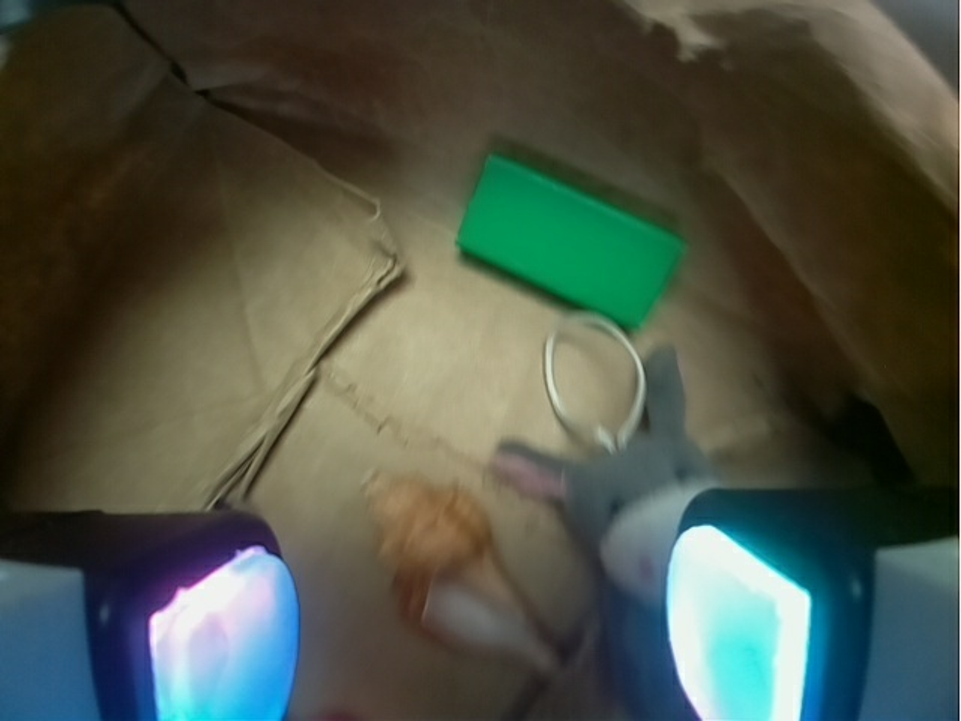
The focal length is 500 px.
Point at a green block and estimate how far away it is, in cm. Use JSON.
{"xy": [571, 239], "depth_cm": 14.0}
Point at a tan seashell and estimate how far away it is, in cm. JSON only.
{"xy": [437, 549], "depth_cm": 11.9}
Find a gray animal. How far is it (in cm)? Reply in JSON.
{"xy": [638, 487], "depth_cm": 11.5}
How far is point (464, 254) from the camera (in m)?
0.16
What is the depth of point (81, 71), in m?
0.12
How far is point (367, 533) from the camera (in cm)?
14.6
